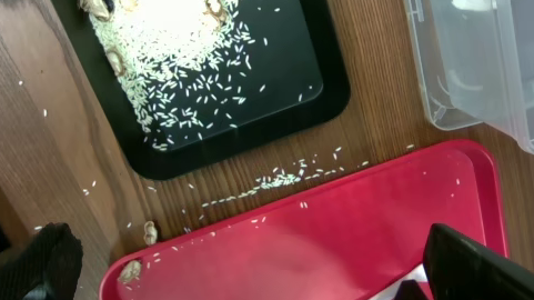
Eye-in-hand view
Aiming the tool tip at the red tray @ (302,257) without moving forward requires 52 millimetres right and 223 millimetres down.
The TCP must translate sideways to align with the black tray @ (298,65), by 40 millimetres right.
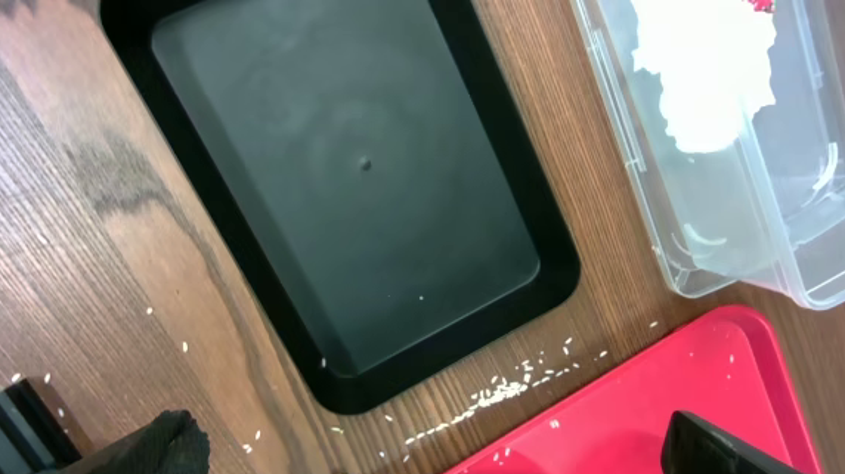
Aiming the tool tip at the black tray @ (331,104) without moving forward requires 66 millimetres left and 32 millimetres up.
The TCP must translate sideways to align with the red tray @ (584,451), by 116 millimetres right.
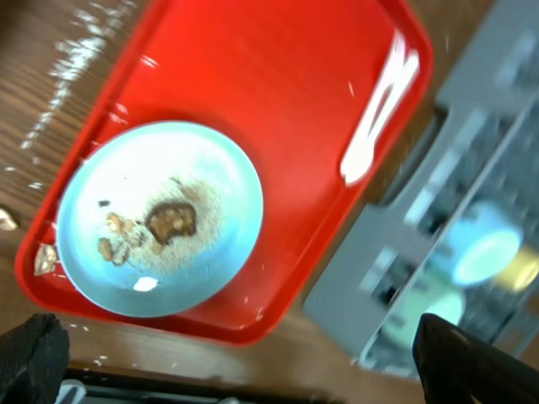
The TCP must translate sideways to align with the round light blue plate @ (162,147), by 65 millimetres left.
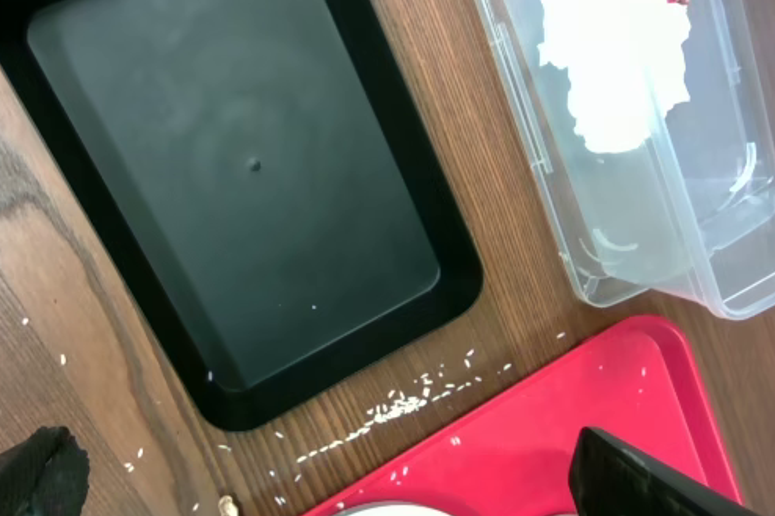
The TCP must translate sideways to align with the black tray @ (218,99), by 66 millimetres left.
